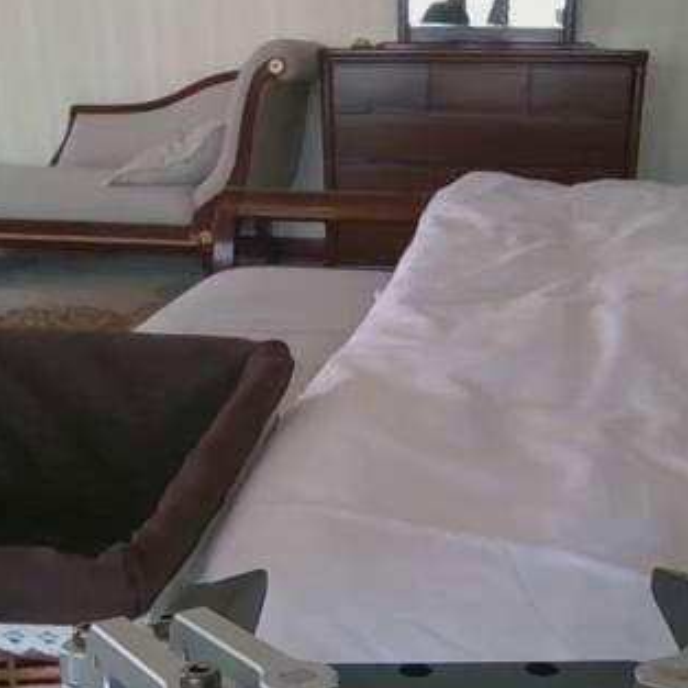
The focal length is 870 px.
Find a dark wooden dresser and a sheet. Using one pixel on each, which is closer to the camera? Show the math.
Dark wooden dresser: at (418, 115), depth ≈ 302.0 cm
Sheet: at (603, 383), depth ≈ 67.6 cm
Depths: 67.6 < 302.0
Answer: sheet
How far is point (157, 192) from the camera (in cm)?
294.2
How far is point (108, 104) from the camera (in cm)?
350.6
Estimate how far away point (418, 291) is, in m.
0.898
